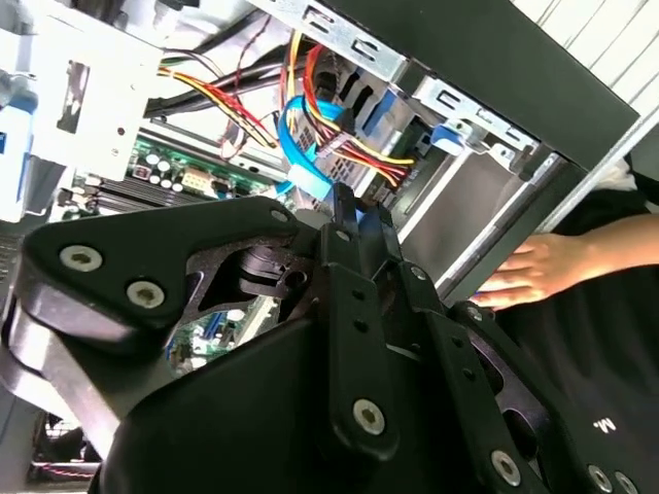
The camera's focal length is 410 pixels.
Q: How do the spot at pixel (456, 184) and the spot at pixel (391, 411) compare, which is closer to the camera?
A: the spot at pixel (391, 411)
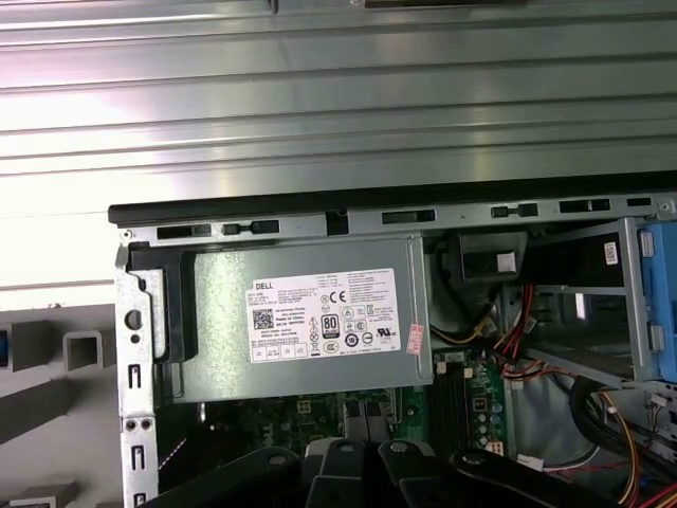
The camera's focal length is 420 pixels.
Q: How do the spot at pixel (547, 331) and the spot at pixel (471, 229) compare, which is closer to the camera?
A: the spot at pixel (471, 229)
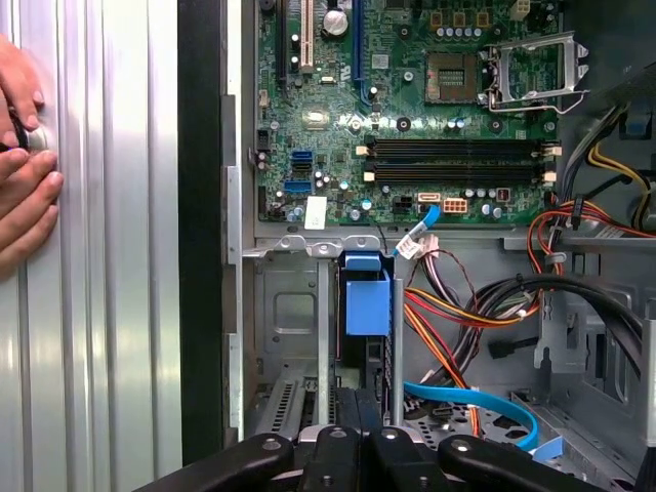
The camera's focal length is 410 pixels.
Q: How do the spot at pixel (267, 233) and the spot at pixel (375, 385) compare, which is closer to the camera?
A: the spot at pixel (375, 385)
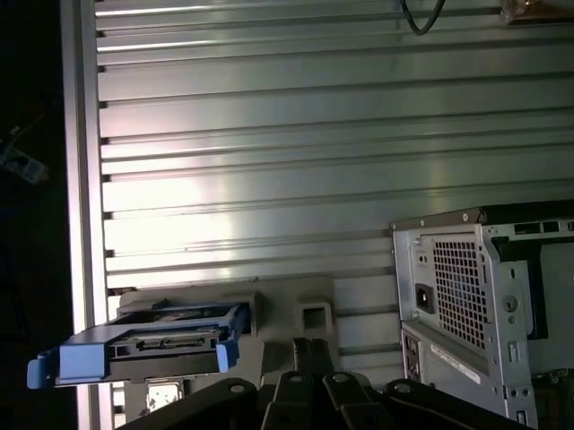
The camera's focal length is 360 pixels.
Q: How do the spot at pixel (343, 393) and the spot at pixel (470, 223) compare, which is closer to the camera?
A: the spot at pixel (343, 393)
